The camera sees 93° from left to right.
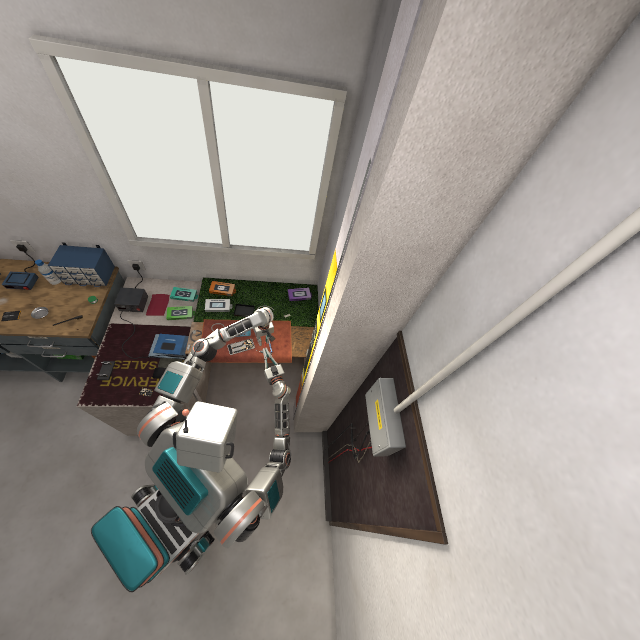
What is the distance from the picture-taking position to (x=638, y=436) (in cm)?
37.0

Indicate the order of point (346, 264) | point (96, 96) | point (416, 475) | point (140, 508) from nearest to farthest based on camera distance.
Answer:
point (346, 264)
point (416, 475)
point (96, 96)
point (140, 508)

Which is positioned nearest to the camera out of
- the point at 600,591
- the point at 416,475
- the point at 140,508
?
the point at 600,591

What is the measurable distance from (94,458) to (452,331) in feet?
8.00

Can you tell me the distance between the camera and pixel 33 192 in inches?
58.82

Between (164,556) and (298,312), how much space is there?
55.71 inches

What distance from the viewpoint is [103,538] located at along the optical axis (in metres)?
1.21

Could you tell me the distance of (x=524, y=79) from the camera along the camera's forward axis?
0.45 m

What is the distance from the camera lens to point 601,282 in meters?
0.42

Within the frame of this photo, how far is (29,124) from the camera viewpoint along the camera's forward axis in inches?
48.85

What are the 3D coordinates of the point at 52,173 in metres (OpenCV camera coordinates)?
(-1.257, -0.689, 1.418)

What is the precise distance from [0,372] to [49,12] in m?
2.40

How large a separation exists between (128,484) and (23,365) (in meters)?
1.11

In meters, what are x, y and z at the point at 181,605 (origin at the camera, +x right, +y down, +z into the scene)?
(-0.794, 1.636, 1.728)

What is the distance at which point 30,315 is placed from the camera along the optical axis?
1.69 m

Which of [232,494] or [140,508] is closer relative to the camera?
[232,494]

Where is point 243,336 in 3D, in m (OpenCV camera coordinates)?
(-0.475, 0.102, 1.871)

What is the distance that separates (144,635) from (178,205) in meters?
2.33

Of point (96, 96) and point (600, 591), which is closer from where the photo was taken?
point (600, 591)

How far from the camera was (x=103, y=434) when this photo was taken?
2.13 meters

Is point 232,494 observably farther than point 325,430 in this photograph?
No

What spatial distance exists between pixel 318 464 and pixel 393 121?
2.22m

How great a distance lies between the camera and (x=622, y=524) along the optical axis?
1.254 ft
